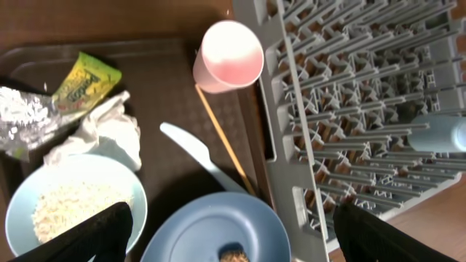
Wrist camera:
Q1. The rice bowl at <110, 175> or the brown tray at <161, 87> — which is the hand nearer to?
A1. The rice bowl

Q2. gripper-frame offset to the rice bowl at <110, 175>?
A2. Left by 138 mm, down by 87 mm, forward by 144 mm

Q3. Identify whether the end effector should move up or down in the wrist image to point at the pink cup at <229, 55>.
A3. Up

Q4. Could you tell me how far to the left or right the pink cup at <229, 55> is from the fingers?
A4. Left by 6 mm

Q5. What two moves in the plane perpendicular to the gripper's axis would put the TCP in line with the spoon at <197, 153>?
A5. Left by 49 mm, down by 96 mm

